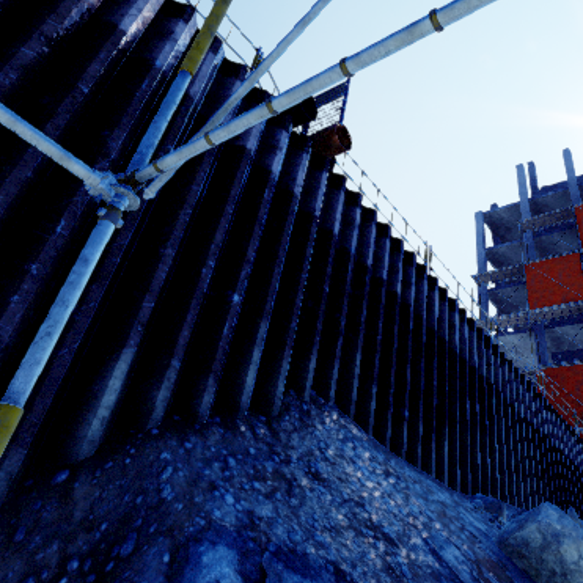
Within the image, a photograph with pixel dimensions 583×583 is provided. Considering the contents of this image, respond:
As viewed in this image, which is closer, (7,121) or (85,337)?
(7,121)

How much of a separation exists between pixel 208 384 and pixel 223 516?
5.05 ft

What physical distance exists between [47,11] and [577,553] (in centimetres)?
788

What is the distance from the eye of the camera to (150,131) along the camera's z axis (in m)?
2.65

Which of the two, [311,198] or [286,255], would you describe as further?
[311,198]

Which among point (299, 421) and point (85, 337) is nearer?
point (85, 337)

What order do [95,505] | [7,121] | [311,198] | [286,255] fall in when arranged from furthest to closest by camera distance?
[311,198] → [286,255] → [95,505] → [7,121]

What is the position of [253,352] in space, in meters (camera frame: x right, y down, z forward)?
(-0.39, 0.67, 6.04)

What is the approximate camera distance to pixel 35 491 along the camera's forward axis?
4.12m

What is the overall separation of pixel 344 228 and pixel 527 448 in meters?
8.62

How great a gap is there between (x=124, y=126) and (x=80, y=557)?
3768 mm

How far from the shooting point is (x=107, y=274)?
190 inches

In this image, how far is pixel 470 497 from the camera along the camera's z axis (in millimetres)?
9486

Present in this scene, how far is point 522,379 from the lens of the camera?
45.3ft

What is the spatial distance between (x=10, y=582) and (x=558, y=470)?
14.9 meters

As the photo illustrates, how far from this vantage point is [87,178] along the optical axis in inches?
92.1

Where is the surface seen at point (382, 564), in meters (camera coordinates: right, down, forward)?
(0.81, 2.29, 4.50)

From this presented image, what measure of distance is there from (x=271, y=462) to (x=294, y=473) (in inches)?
10.2

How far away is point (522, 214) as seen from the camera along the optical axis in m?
39.1

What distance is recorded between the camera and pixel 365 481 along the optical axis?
570 cm

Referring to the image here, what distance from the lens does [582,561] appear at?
18.4ft

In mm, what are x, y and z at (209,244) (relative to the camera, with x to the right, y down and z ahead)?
(-894, -570, 5858)

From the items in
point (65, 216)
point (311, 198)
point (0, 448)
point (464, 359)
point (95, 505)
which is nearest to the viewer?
point (0, 448)
